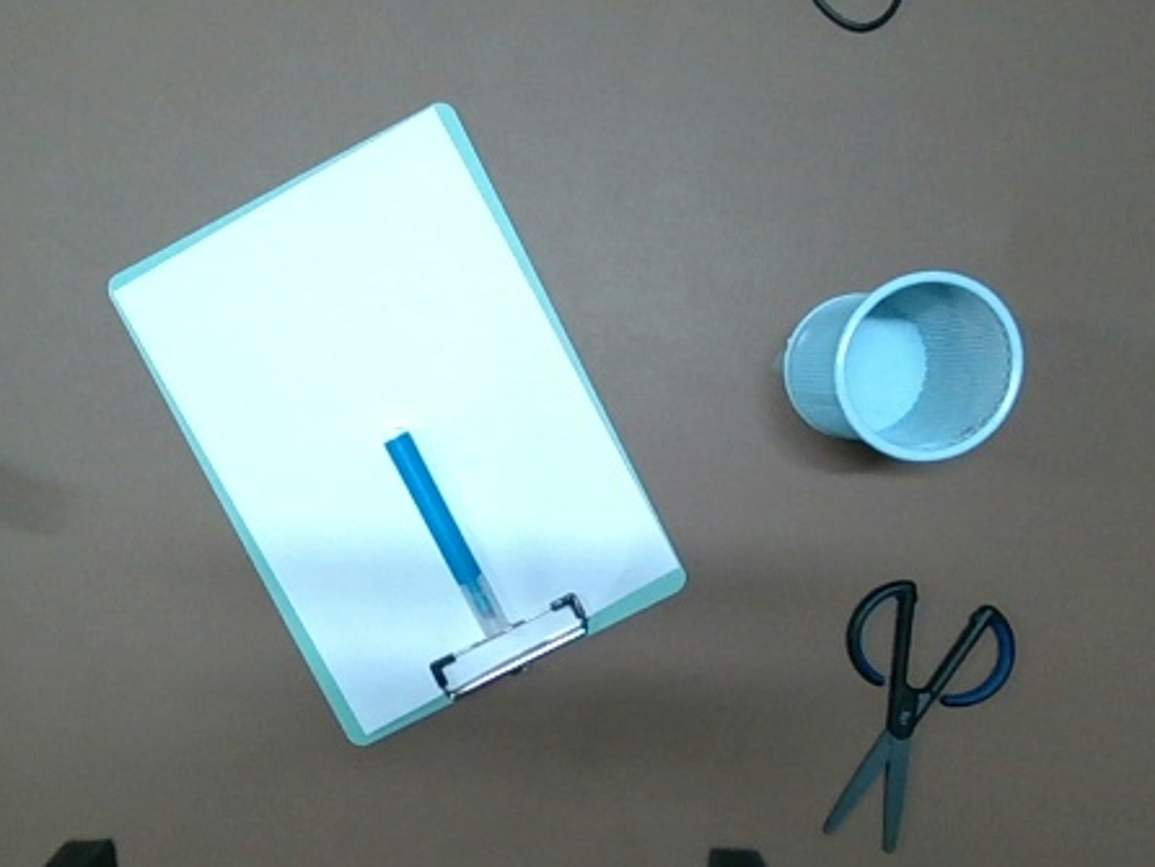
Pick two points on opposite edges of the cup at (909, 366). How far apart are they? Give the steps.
Actual size ≈ 12.1 cm
Endpoints: (783, 366), (1021, 366)
Size in the image = 1021 - 783 = 238 px
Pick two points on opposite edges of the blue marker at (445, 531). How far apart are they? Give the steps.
Actual size ≈ 12.8 cm
Endpoints: (397, 439), (499, 633)
Size in the image = sqrt((499 - 397)^2 + (633 - 439)^2) = 219 px
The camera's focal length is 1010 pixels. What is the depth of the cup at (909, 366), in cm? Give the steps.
Depth = focal length * actual size / size in the image = 1010 * 12.1 / 238 = 51.3 cm
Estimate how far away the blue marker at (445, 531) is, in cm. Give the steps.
Depth = focal length * actual size / size in the image = 1010 * 12.8 / 219 = 59.0 cm
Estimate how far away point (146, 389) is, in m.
0.579
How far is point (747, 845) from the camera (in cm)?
59.9
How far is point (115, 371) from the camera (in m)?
0.578
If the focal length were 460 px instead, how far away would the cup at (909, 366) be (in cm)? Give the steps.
Depth = focal length * actual size / size in the image = 460 * 12.1 / 238 = 23.4 cm
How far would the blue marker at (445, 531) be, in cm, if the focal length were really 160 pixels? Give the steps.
Depth = focal length * actual size / size in the image = 160 * 12.8 / 219 = 9.4 cm
